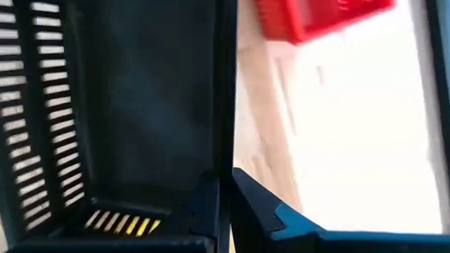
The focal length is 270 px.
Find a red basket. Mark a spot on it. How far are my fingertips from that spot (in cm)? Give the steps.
Where the fingertips would meet: at (223, 180), depth ~ 10.9 cm
Red basket: at (305, 8), depth ~ 30.6 cm
Ahead = object depth - fingertip depth = 30.6 - 10.9 = 19.7 cm
Right of the fingertips ~ 11.1 cm
Down from the fingertips ~ -16.0 cm
Total distance = sqrt(ahead**2 + right**2 + down**2) = sqrt(19.7**2 + 11.1**2 + (-16.0)**2) = 27.7 cm
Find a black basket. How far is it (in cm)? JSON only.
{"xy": [99, 58], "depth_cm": 15.1}
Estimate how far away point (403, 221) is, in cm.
39.6
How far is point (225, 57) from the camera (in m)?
0.09
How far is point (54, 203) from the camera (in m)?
0.15
